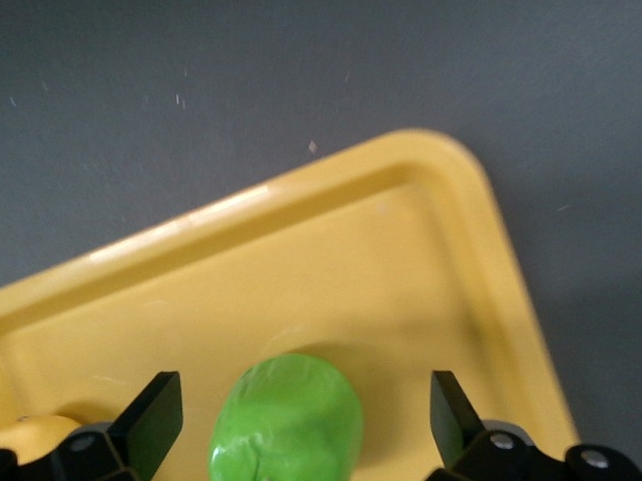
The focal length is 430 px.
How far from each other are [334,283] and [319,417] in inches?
2.86

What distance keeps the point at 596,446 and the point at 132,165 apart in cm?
24.8

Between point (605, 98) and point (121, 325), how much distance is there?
0.293m

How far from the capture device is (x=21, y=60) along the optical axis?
0.252 m

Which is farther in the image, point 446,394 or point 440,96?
point 440,96

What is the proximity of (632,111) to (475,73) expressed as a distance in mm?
79

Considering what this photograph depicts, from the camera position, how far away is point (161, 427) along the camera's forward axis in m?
0.135

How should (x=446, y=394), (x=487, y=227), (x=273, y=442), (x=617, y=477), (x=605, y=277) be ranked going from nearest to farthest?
(x=617, y=477) < (x=446, y=394) < (x=273, y=442) < (x=487, y=227) < (x=605, y=277)

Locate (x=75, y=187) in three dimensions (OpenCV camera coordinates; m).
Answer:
(-0.147, -0.032, 0.254)

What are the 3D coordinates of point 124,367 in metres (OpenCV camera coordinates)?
(-0.119, 0.077, 0.257)

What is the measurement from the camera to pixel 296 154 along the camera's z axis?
0.766 ft

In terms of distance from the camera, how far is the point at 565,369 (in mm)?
223

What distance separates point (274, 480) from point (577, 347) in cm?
16.7

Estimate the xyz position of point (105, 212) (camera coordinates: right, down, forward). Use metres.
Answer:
(-0.128, -0.017, 0.253)

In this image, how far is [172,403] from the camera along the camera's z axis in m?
0.145

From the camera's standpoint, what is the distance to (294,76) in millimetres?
229

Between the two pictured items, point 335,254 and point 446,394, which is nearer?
point 446,394

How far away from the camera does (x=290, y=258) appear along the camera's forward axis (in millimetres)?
237

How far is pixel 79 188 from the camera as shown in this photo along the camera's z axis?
0.254 metres

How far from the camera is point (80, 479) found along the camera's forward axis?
9.3 centimetres

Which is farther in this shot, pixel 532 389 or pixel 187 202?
pixel 187 202

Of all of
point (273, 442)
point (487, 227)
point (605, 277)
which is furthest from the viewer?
point (605, 277)

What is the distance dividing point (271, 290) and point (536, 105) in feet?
0.559
